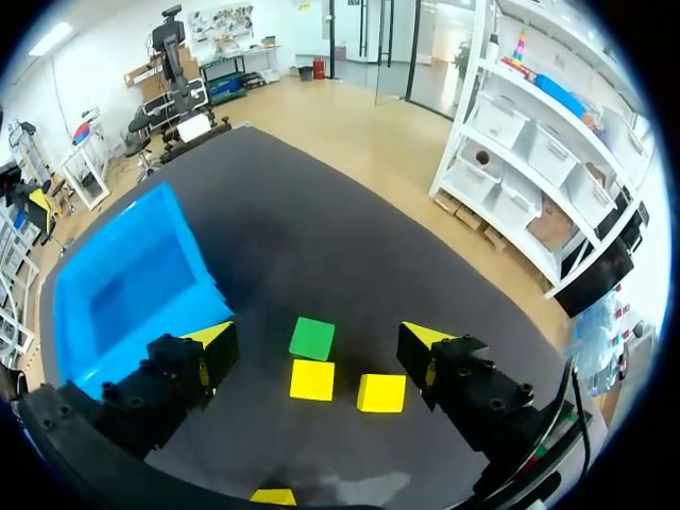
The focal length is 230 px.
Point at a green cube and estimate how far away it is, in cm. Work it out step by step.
Pixel: (312, 338)
Endpoints: (292, 335), (332, 344)
Size in the image = √((332 - 292)² + (344 - 335)²) = 41 px
Real size ≈ 3.0 cm
Distance = focal length · real size / size in the image = 230 · 3.0 / 41 = 16.8 cm
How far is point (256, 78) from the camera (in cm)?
272.1
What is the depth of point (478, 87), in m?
0.769
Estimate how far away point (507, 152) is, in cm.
77.1
